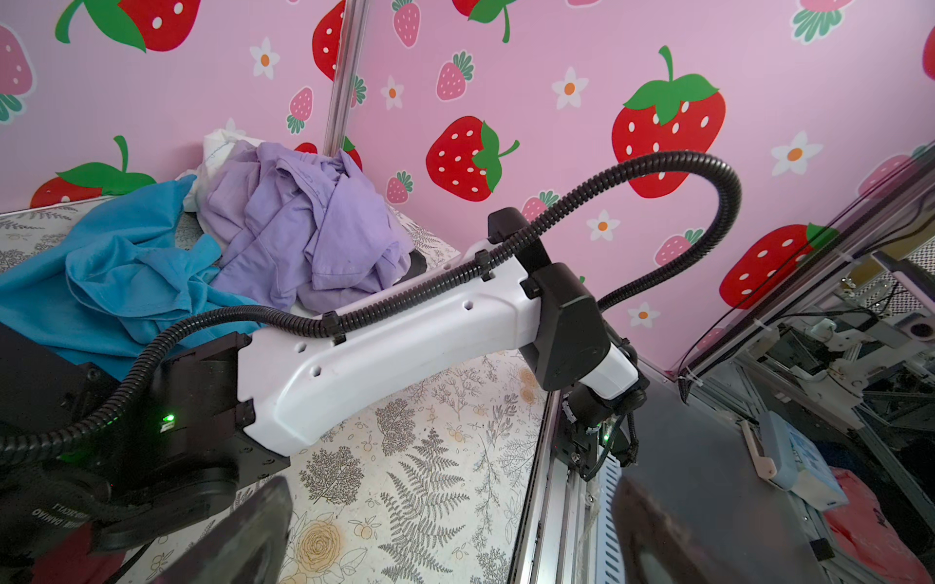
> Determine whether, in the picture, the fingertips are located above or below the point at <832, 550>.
above
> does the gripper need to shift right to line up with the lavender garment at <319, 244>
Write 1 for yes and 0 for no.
0
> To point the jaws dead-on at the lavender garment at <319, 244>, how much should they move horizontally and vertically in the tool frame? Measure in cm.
left: 17, then down: 4
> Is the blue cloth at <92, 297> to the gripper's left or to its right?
left
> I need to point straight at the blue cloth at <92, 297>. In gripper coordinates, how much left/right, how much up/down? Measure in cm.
left: 31, then down: 3
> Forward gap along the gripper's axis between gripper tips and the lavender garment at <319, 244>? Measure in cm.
36
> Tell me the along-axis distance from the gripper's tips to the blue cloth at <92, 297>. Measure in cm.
19
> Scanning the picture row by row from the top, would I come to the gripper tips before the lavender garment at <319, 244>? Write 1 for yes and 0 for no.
0
